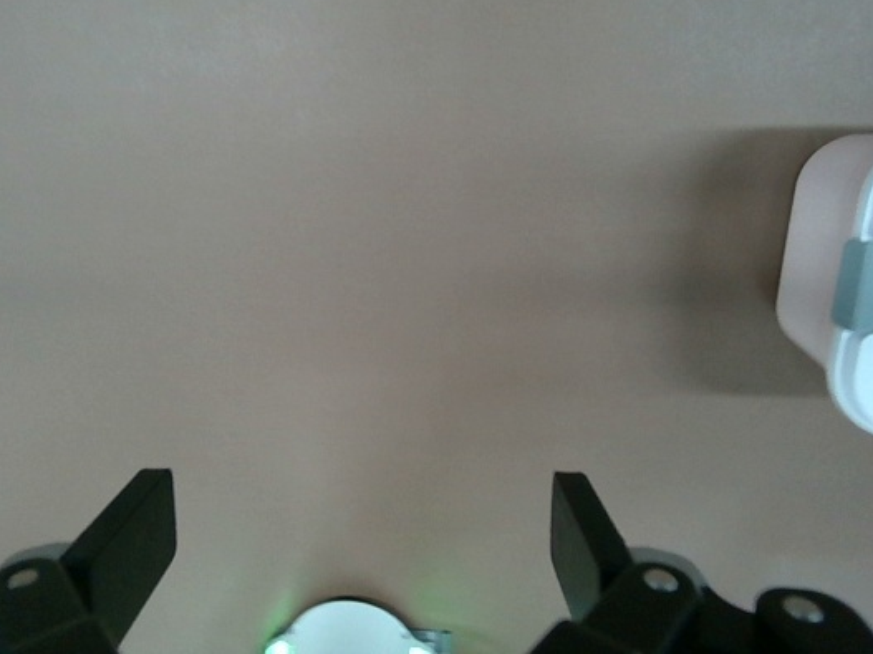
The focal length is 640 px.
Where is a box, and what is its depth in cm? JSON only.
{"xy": [870, 288], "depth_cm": 43.6}
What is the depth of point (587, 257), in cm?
60.4
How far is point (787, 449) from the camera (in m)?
0.643
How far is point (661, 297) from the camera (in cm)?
61.0
